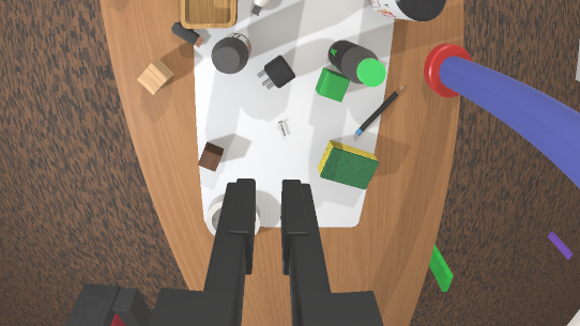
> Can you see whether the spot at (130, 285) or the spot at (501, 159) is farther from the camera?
the spot at (130, 285)
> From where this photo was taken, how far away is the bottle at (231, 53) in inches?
12.8in
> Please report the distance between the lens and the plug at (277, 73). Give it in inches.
16.0in
